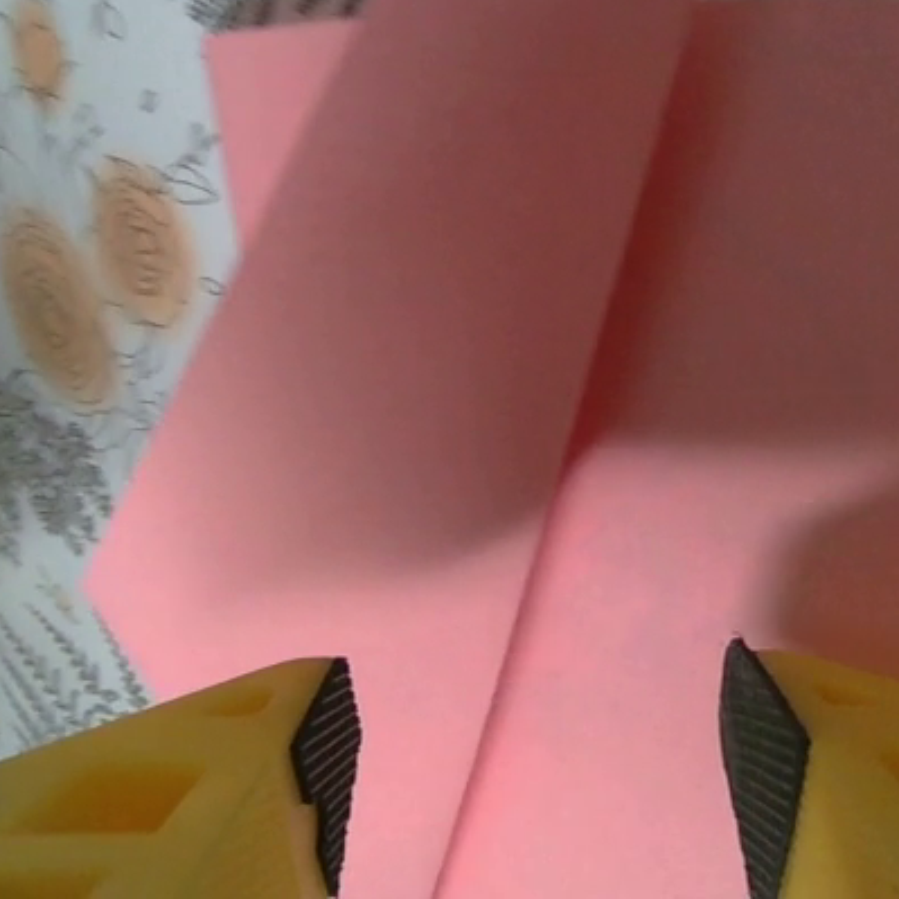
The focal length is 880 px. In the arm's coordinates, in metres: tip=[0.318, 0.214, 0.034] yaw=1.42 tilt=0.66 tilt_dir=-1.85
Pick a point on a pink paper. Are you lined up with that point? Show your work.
Pink paper: pixel (762, 492)
Going straight down, the gripper lands at: (644, 596)
Gap right in the picture ≈ 0.014 m
Gap up in the picture ≈ 0.019 m
Picture right, in the arm's axes = (cos(yaw), sin(yaw)) = (cos(1.42), sin(1.42)) = (0.150, 0.989)
Picture up, in the arm's axes = (-sin(yaw), cos(yaw)) = (-0.989, 0.150)
Move = gap right * picture right + gap up * picture up = 0.014 * (0.150, 0.989) + 0.019 * (-0.989, 0.150) = (-0.017, 0.017) m
Goal = tip + move = (0.318, 0.214) + (-0.017, 0.017) = (0.301, 0.231) m
Distance to move = sqrt((-0.017)^2 + 0.017^2) = 0.024 m
Lined up (within 0.02 m)? 0.024 >= 0.02, so no
